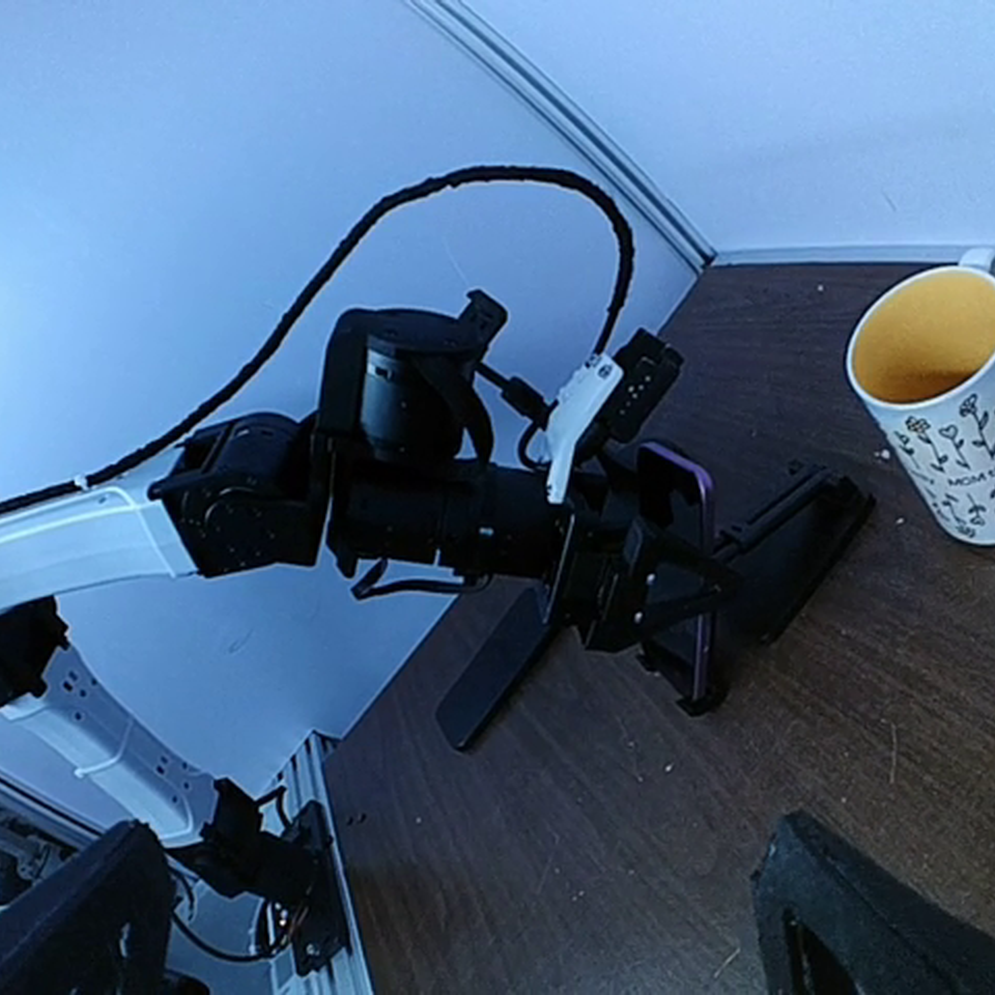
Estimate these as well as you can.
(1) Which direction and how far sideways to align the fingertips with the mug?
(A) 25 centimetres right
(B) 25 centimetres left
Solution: A
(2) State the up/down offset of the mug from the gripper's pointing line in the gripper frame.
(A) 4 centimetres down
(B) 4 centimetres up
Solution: B
